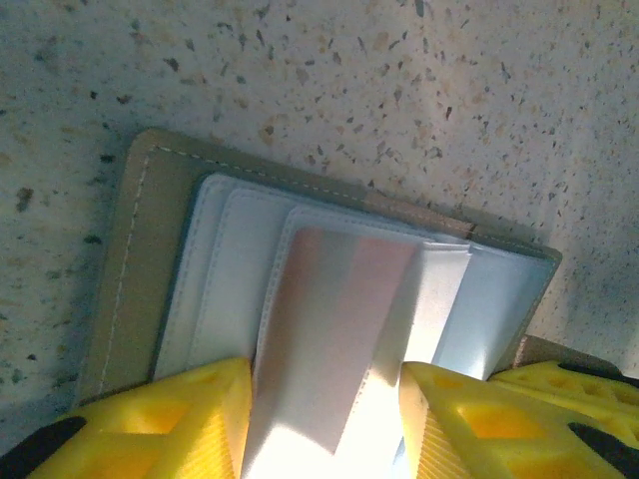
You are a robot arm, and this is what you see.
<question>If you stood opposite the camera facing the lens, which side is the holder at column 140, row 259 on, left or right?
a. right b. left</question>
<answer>a</answer>
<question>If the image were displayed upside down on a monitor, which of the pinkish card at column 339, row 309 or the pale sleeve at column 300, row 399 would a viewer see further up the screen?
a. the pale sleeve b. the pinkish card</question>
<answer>a</answer>
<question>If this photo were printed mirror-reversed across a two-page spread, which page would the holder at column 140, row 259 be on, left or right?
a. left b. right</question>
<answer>b</answer>
